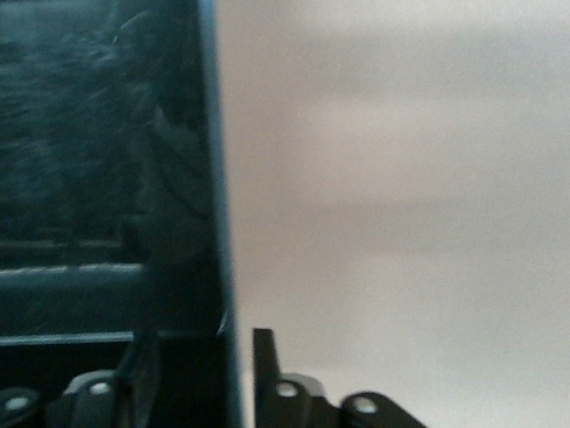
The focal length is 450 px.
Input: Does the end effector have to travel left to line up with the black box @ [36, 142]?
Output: Yes.
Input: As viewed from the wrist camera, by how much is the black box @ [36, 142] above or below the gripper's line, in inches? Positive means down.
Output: -3.0
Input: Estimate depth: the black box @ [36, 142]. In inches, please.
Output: 9.2
